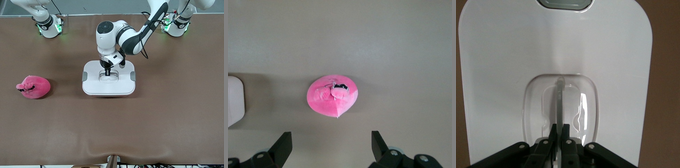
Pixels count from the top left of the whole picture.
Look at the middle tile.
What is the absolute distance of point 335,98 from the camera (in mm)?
427

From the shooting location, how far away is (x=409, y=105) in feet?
1.91

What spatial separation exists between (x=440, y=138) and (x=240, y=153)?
928mm

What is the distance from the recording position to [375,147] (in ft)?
0.43

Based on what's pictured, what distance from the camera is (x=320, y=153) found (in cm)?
62.7

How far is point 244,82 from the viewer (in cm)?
58.1

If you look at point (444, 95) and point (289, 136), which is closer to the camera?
point (289, 136)

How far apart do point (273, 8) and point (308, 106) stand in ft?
1.38

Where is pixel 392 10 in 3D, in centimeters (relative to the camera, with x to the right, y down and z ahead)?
(20.3, -28.9, 52.3)

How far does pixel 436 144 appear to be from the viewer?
0.61m

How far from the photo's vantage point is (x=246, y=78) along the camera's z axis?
578 mm

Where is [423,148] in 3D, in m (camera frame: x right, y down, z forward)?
(0.377, 0.294, 0.611)

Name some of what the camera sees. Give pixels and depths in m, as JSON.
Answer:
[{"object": "box", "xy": [234, 99], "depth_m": 0.512}, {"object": "toy", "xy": [333, 96], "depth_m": 0.424}]

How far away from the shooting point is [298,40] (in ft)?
1.80

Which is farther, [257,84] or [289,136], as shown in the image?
[257,84]

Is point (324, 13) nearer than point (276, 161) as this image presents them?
No

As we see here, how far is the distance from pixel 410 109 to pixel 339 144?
353mm

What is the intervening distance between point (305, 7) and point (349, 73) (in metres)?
0.31
